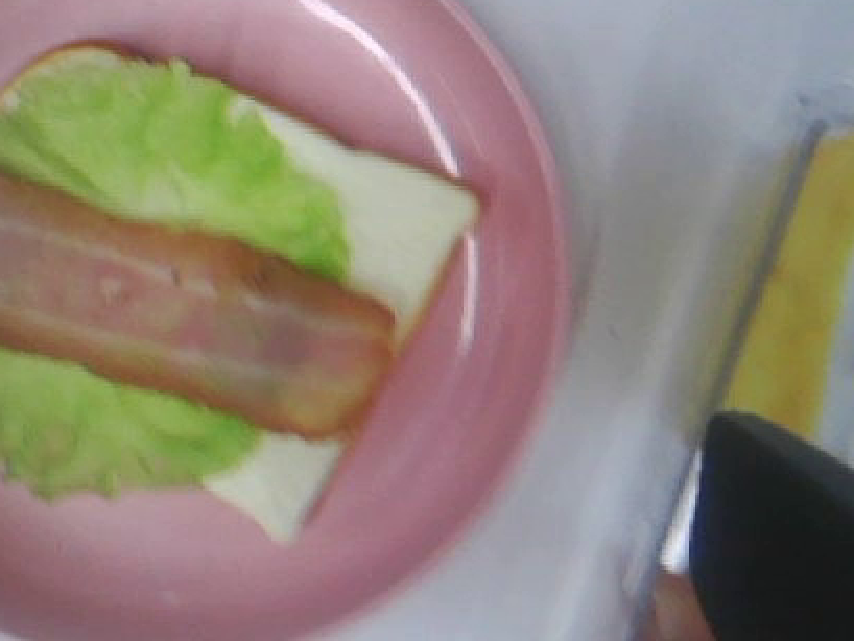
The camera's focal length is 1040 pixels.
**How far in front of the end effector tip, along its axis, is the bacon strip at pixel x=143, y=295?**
~0.142 metres.

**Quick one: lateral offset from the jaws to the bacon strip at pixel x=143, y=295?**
Left: 0.035 metres.

